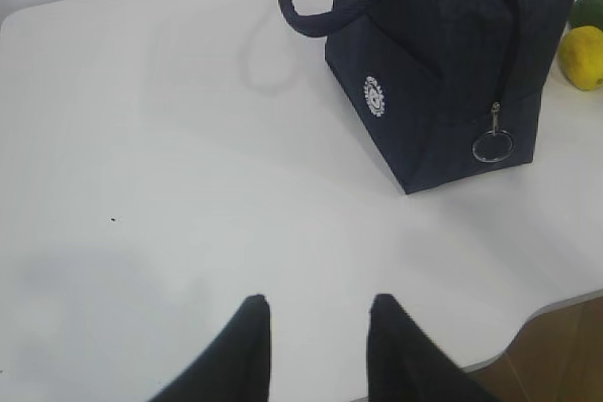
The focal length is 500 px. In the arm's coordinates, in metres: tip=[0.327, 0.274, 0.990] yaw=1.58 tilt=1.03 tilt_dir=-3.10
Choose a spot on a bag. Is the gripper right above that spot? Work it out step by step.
Bag: pixel (450, 74)
Spot straight below the gripper: below the image
Offset right in the image ≈ 0.087 m
Offset up in the image ≈ 0.229 m
Image right, in the arm's axes = (cos(yaw), sin(yaw)) = (cos(1.58), sin(1.58)) = (-0.009, 1.000)
Image up, in the arm's axes = (-sin(yaw), cos(yaw)) = (-1.000, -0.009)
Move = offset right · image right + offset up · image up = 0.087 · (-0.009, 1.000) + 0.229 · (-1.000, -0.009) = (-0.230, 0.085) m
Target = tip + move = (0.327, 0.274) + (-0.230, 0.085) = (0.097, 0.359) m
Distance to move = √((-0.230)² + 0.085²) = 0.245 m
Lined up (within 0.02 m)? 0.245 ≥ 0.02, so no
